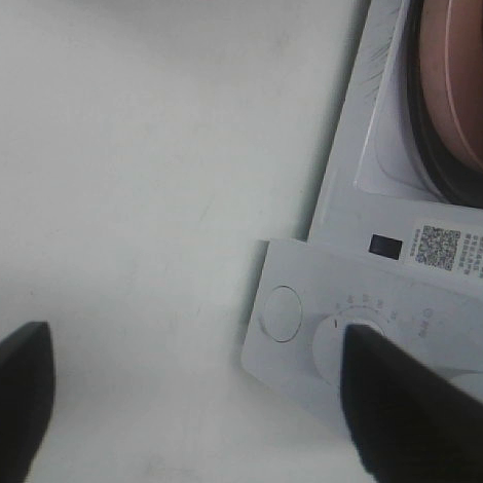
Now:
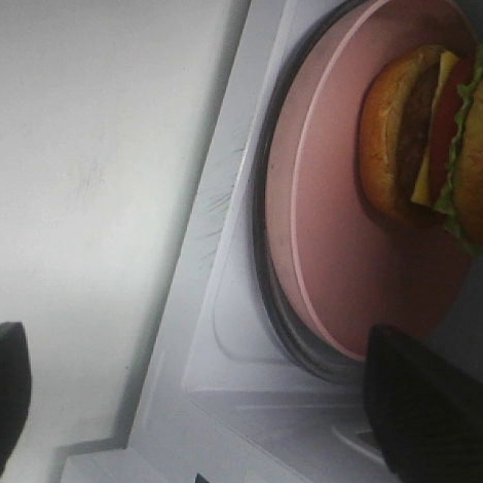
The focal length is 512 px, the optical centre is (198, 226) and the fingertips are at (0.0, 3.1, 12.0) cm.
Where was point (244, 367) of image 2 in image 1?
[396, 185]
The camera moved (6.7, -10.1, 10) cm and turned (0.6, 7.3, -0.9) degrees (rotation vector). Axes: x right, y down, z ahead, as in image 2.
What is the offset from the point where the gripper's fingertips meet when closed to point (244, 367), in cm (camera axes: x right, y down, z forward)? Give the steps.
Match in image 1: (396, 185)
Lens distortion: small
With the camera's turn undone = (396, 185) rotated by (-0.6, -7.3, 0.9) degrees = (325, 194)
Disparity in y = 194 − 367 = -173 px
Pixels from centre = 194 − 226 = -32 px
Depth = (focal length × move down − pixels from centre × move ahead) / disparity = (512 × (-10.1) − (-32) × 10) / (-173) = (-5171.2 − (-320)) / (-173) = -4851.2 / (-173) = 28.0 cm
Right of the camera = (x − centre x) × depth / focal length = (244 − 198) × 28.0 / 512 = 2.5 cm
Down from the camera = (y − centre y) × depth / focal length = (367 − 226) × 28.0 / 512 = 7.7 cm
From the fingertips = (right, down, depth) − fingertips = (2.5, 7.7, 28.0) − (0.0, 3.1, 12.0) = (2.5, 4.6, 16.0) cm
Between the fingers? no
